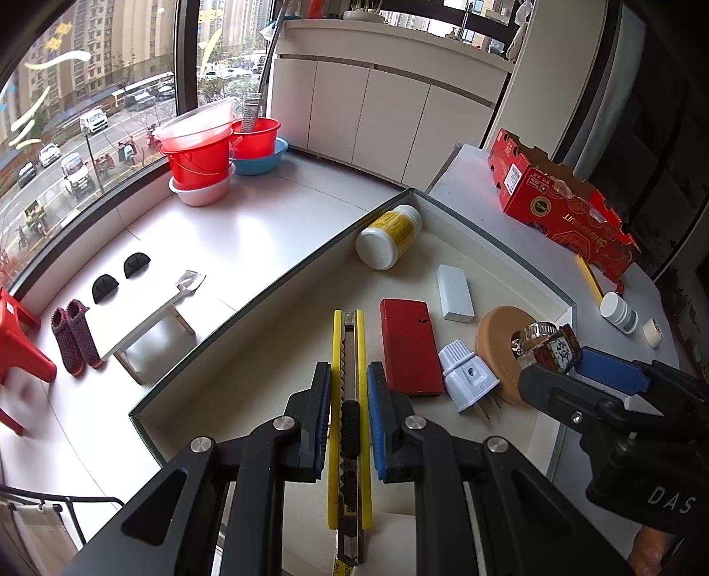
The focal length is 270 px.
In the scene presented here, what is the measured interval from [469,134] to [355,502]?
126.1 cm

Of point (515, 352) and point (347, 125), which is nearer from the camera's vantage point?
point (515, 352)

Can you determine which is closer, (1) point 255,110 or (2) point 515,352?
(2) point 515,352

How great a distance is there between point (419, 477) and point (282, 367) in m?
0.11

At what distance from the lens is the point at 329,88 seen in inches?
40.80

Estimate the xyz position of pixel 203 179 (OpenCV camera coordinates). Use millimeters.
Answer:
(-622, -528, 967)

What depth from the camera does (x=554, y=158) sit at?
27.54 inches

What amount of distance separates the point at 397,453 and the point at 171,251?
1.11m

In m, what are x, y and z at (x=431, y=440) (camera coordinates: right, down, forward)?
(0.024, 0.040, 0.070)

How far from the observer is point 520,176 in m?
0.30

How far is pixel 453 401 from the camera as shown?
0.522 ft

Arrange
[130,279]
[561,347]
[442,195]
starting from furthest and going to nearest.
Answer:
[130,279], [442,195], [561,347]

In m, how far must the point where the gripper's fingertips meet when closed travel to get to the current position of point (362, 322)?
0.03

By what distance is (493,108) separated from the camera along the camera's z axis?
78.3cm

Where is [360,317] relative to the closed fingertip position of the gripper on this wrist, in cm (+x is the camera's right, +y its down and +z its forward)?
(0.7, -2.7, 0.8)

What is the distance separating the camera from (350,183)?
4.325 feet

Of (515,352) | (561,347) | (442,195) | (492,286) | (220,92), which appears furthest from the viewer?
(220,92)

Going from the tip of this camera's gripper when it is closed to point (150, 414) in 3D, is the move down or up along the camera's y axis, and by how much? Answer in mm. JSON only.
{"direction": "down", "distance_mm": 21}

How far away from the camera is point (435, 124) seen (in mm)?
963

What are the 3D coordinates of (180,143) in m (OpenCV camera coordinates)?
(-0.649, -0.616, 0.777)

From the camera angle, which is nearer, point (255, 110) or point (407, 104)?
point (407, 104)

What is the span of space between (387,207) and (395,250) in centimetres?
5.2

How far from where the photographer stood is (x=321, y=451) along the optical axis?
0.238ft

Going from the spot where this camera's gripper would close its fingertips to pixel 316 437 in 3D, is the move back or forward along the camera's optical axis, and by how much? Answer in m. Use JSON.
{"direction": "back", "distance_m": 0.055}

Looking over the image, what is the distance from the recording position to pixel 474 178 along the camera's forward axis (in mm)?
397

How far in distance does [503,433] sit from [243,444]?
16.5cm

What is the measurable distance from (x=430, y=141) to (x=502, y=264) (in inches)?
42.53
